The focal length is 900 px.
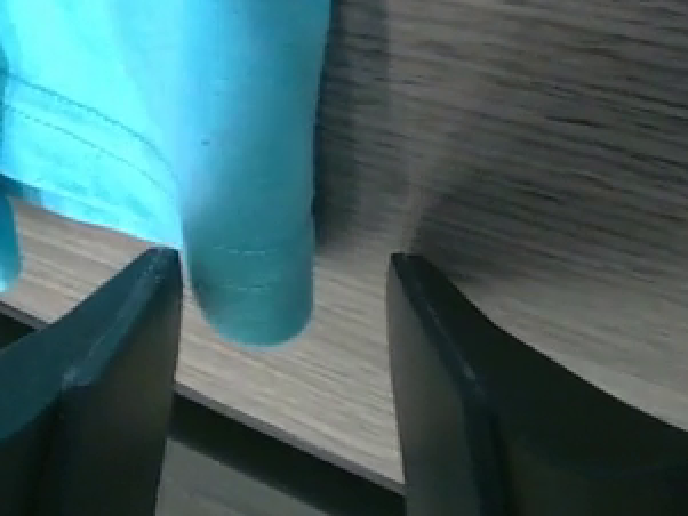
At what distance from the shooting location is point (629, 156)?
4.82 inches

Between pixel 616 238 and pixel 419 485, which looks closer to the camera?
pixel 419 485

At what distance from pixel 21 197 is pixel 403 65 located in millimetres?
96

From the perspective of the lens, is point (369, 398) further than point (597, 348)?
Yes

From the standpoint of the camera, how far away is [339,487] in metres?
0.197

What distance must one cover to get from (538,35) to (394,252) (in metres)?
0.047

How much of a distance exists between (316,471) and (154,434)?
8.0cm

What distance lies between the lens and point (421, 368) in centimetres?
10.6

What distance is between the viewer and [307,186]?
141 mm

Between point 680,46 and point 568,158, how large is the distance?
0.074 feet

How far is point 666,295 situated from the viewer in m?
0.132

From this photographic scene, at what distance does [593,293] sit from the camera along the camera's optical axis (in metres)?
0.137

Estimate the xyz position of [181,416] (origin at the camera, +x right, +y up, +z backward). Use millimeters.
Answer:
(-38, -37, -211)

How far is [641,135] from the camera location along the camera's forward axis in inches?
4.72

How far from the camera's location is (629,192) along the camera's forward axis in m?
0.125

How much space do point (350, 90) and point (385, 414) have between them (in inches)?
2.66

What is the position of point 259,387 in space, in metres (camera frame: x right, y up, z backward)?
(-0.018, -0.027, -0.190)

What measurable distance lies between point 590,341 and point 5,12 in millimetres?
113

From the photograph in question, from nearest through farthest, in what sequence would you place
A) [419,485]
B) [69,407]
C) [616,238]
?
[69,407], [419,485], [616,238]

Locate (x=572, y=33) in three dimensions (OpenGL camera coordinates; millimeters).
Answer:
(30, 30, -117)

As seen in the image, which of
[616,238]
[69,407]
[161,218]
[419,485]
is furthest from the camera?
[161,218]

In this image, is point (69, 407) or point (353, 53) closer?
point (69, 407)

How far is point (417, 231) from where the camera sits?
0.147 m
